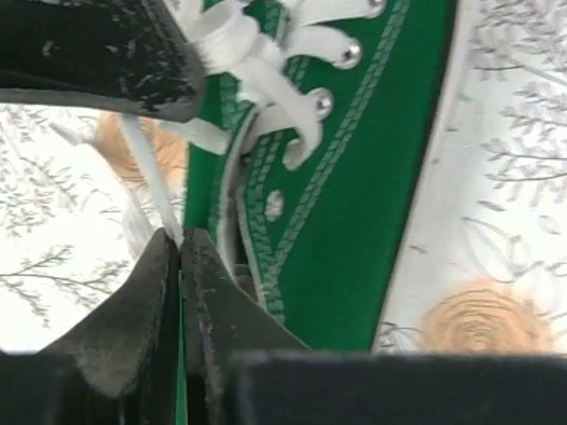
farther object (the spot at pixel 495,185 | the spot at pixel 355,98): the spot at pixel 495,185
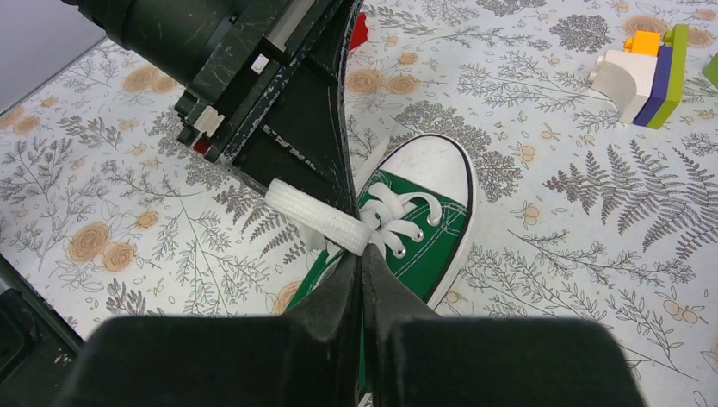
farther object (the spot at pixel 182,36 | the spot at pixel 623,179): the spot at pixel 623,179
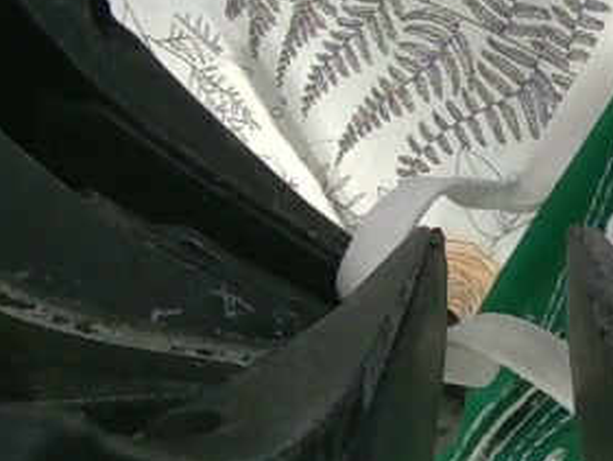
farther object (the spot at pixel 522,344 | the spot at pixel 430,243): the spot at pixel 522,344
